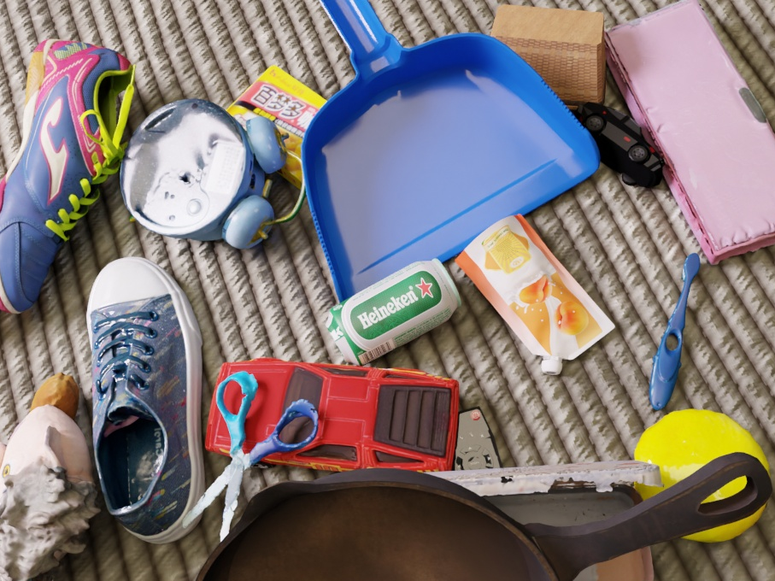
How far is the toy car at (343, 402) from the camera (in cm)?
59.0
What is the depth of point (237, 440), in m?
0.551
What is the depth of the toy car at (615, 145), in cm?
65.5
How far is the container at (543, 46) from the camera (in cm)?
67.4
